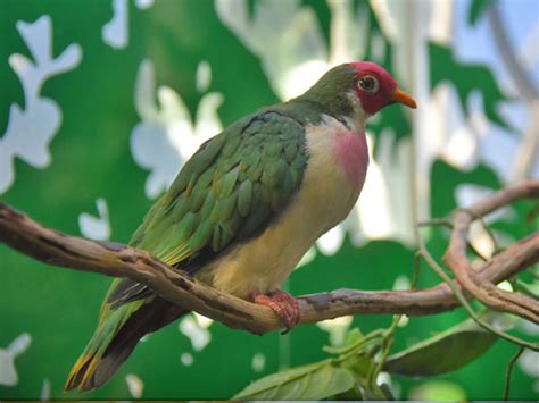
Question: When you look at this picture and think about how far things are from the camera, which would you say is nearer, the surface at (x=520, y=211) or the bird at (x=249, y=208)?
Answer: The bird at (x=249, y=208).

Question: When you look at this picture and think about how far things are from the camera, which would you say is nearer, the surface at (x=175, y=224) or the surface at (x=535, y=165)?
Answer: The surface at (x=175, y=224).

Question: For this image, determine the depth of the surface at (x=522, y=40). I need it in cm.
Answer: Around 82.7 centimeters.

Question: need distance the bird at (x=249, y=208) to the surface at (x=175, y=224)
I need it in cm.
Answer: Around 4.0 centimeters.

